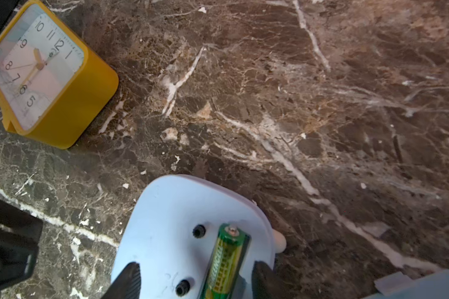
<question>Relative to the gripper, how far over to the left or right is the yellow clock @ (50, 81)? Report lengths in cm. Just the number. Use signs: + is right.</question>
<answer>-14.7</answer>
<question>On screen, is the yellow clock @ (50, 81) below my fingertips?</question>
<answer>no</answer>
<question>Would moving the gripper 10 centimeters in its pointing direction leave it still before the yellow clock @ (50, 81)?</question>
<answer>yes</answer>
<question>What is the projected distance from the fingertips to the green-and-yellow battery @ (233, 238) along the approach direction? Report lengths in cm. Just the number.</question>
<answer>1.5</answer>
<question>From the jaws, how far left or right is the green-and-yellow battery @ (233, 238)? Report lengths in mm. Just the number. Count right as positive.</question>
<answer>19</answer>
